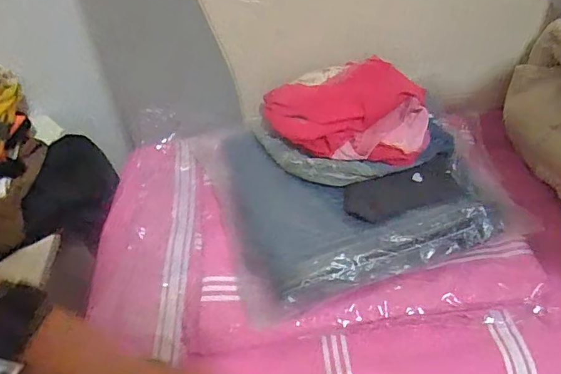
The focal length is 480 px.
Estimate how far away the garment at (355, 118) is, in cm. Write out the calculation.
Edges: (263, 97), (428, 116)
True size: about 20.6 cm
Apparent size = sqrt((428 - 263)^2 + (116 - 97)^2) = 166 px
Depth = focal length * true size / apparent size = 480 * 20.6 / 166 = 59.6 cm
